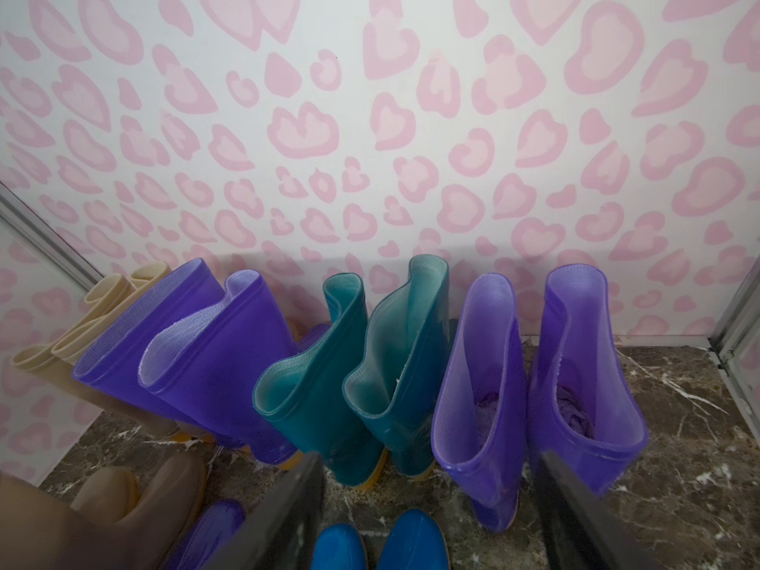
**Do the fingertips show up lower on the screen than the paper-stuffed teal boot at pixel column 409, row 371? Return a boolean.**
True.

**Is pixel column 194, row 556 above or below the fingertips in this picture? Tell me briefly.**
In the picture, pixel column 194, row 556 is below the fingertips.

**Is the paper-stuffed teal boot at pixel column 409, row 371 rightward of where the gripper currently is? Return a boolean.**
False

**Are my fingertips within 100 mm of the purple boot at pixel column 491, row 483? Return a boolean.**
False

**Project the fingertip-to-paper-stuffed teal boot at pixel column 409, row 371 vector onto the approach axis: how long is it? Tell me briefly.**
136 mm in the pointing direction.

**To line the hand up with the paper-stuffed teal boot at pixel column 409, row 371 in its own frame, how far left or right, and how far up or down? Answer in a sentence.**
Shift 15 mm to the left and 81 mm down.

